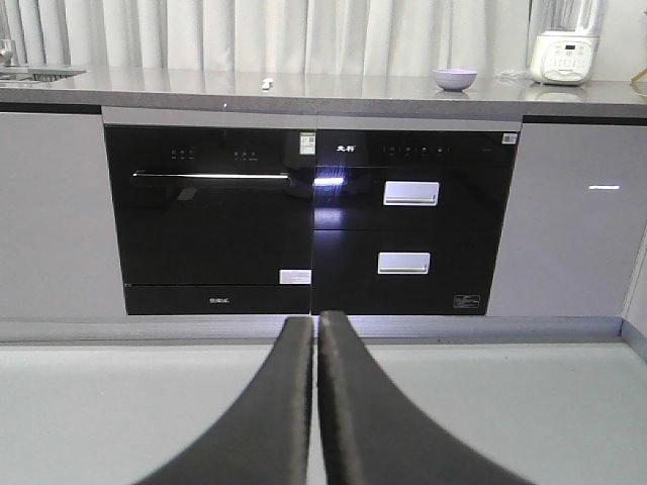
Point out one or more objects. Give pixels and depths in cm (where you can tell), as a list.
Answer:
- counter (152, 90)
- bowl (456, 77): 150.5 cm

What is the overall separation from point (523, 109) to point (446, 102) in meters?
0.22

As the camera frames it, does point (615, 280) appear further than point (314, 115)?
Yes

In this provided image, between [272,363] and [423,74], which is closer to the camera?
[272,363]

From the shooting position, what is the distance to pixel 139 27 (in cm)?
189.9

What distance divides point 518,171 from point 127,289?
123.3cm

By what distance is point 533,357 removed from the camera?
5.379 feet

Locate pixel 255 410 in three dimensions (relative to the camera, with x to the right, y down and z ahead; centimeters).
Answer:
(-0.8, 2.9, 7.8)

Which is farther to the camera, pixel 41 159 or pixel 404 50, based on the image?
pixel 404 50

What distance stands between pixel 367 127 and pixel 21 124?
3.064 feet

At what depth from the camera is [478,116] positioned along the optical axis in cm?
141.5

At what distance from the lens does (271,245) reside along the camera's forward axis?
154.7 cm

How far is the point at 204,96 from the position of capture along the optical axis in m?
1.36

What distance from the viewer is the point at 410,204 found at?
59.77 inches

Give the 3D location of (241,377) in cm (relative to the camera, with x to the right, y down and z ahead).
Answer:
(-20.6, 46.2, 150.6)

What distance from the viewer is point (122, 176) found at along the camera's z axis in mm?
1437

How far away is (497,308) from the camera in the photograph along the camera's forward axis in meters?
1.68

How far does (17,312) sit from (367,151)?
119.2 cm
